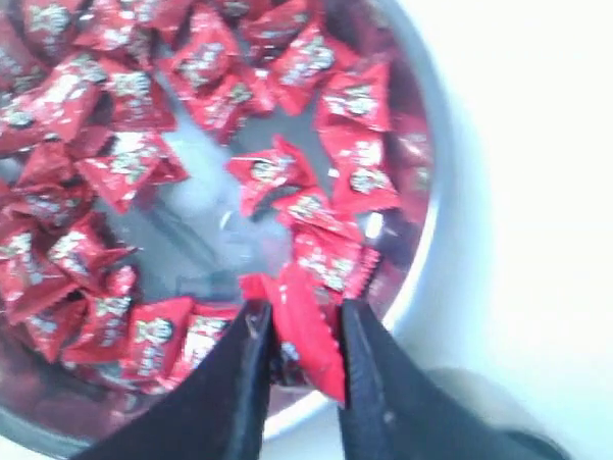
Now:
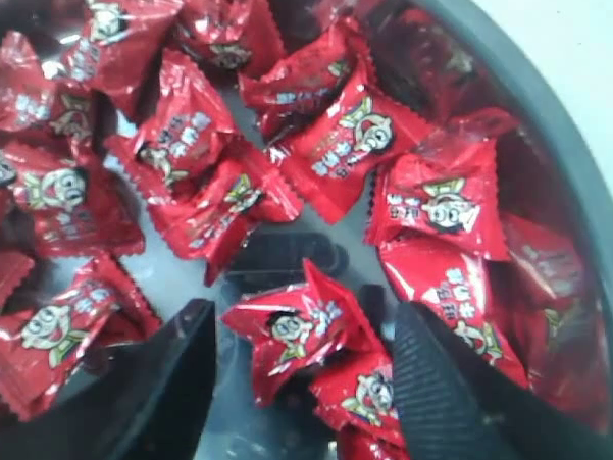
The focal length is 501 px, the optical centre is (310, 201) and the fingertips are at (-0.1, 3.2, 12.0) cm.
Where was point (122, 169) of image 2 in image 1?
[165, 79]
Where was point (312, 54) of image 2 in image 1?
[286, 8]
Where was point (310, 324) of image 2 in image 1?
[275, 167]
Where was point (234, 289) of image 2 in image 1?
[230, 150]
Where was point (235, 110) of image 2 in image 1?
[236, 44]
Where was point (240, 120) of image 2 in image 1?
[239, 51]
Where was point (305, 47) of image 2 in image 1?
[283, 4]
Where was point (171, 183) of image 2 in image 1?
[198, 86]
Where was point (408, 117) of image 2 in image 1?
[342, 50]
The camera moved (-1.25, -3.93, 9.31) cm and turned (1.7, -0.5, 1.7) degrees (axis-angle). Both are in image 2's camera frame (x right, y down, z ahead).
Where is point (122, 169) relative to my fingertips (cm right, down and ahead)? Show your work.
In image 1: (165, 79)
Lens distortion: small
Without the rotation = (165, 79) rotated by (-1.7, 0.5, -1.7) degrees = (167, 99)
Shift in y = 99 − 169 = -70 px
Pixels from centre = 99 − 201 = -102 px
Depth = (focal length × move down − pixels from centre × move ahead) / shift = (501 × (-3.93) − (-102) × 9.31) / (-70) = (-1968.93 − (-949.62)) / (-70) = -1019.31 / (-70) = 14.6 cm
Right of the camera = (x − centre x) × depth / focal length = (122 − 310) × 14.6 / 501 = -5.5 cm
Down from the camera = (y − centre y) × depth / focal length = (169 − 201) × 14.6 / 501 = -0.9 cm
From the fingertips = (right, down, depth) − fingertips = (-5.5, -0.9, 14.6) − (-0.1, 3.2, 12.0) = (-5.4, -4.1, 2.6) cm
Between the fingers? no
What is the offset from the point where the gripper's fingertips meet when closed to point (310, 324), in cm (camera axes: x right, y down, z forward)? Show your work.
In image 1: (275, 167)
Lens distortion: small
Without the rotation = (275, 167) rotated by (-1.7, 0.5, -1.7) degrees = (279, 183)
Shift in y = 183 − 324 = -141 px
Pixels from centre = 183 − 201 = -18 px
Depth = (focal length × move down − pixels from centre × move ahead) / shift = (501 × (-3.93) − (-18) × 9.31) / (-141) = (-1968.93 − (-167.58)) / (-141) = -1801.35 / (-141) = 12.8 cm
Right of the camera = (x − centre x) × depth / focal length = (310 − 310) × 12.8 / 501 = 0.0 cm
Down from the camera = (y − centre y) × depth / focal length = (324 − 201) × 12.8 / 501 = 3.1 cm
From the fingertips = (right, down, depth) − fingertips = (0.0, 3.1, 12.8) − (-0.1, 3.2, 12.0) = (0.1, -0.1, 0.8) cm
Between the fingers? maybe
